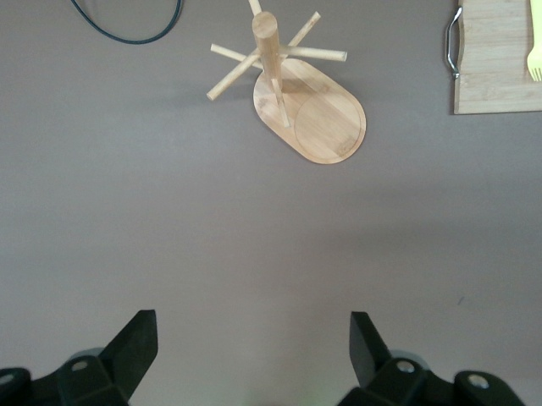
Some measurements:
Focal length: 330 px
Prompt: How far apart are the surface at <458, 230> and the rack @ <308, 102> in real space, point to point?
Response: Around 37.2 centimeters

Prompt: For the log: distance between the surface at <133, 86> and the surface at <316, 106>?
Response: Around 33.8 centimeters

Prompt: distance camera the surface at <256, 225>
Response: Around 63.3 centimeters

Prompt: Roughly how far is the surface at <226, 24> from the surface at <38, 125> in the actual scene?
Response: Around 40.3 centimeters

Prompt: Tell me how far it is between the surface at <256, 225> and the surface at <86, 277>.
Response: Around 36.3 centimeters

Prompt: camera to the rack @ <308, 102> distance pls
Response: Around 58.5 centimeters

